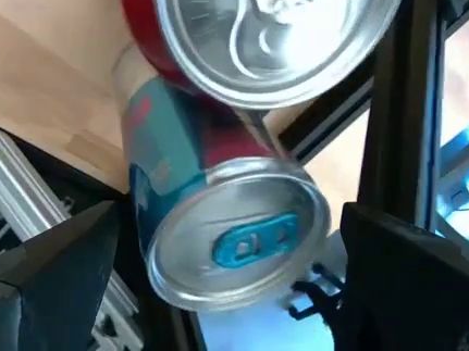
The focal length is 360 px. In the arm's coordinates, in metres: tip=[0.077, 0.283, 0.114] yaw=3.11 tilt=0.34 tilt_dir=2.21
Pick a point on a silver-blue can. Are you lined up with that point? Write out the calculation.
Silver-blue can: at (224, 221)
Spot straight below the gripper: (229, 217)
Error right in the image ≈ -0.004 m
Error up in the image ≈ 0.009 m
Image right, in the arm's axes = (cos(yaw), sin(yaw)) = (cos(3.11), sin(3.11)) = (-1.000, 0.032)
Image up, in the arm's axes = (-sin(yaw), cos(yaw)) = (-0.032, -1.000)
Move = error right * image right + error up * image up = -0.004 * (-1.000, 0.032) + 0.009 * (-0.032, -1.000) = (0.004, -0.009) m
Target = tip + move = (0.077, 0.283) + (0.004, -0.009) = (0.081, 0.274) m
Distance to move = sqrt(0.004^2 + (-0.009)^2) = 0.010 m
Lined up (within 0.02 m)? 0.010 < 0.02, so yes
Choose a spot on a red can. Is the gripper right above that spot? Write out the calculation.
Red can: at (279, 14)
Spot straight below the gripper: (229, 217)
Error right in the image ≈ 0.006 m
Error up in the image ≈ 0.061 m
Image right, in the arm's axes = (cos(yaw), sin(yaw)) = (cos(3.11), sin(3.11)) = (-1.000, 0.032)
Image up, in the arm's axes = (-sin(yaw), cos(yaw)) = (-0.032, -1.000)
Move = error right * image right + error up * image up = 0.006 * (-1.000, 0.032) + 0.061 * (-0.032, -1.000) = (-0.008, -0.061) m
Target = tip + move = (0.077, 0.283) + (-0.008, -0.061) = (0.069, 0.222) m
Distance to move = sqrt((-0.008)^2 + (-0.061)^2) = 0.062 m
Lined up (within 0.02 m)? 0.062 >= 0.02, so no
